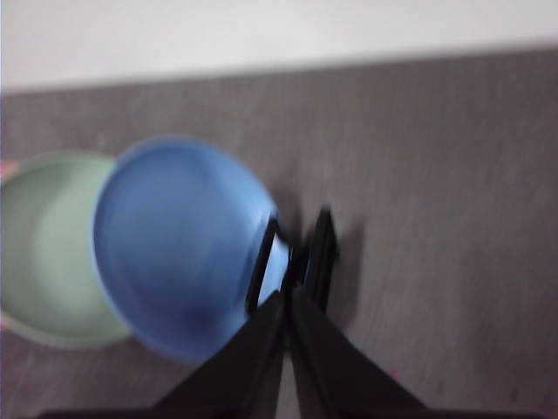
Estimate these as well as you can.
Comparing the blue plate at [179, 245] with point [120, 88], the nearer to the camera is the blue plate at [179, 245].
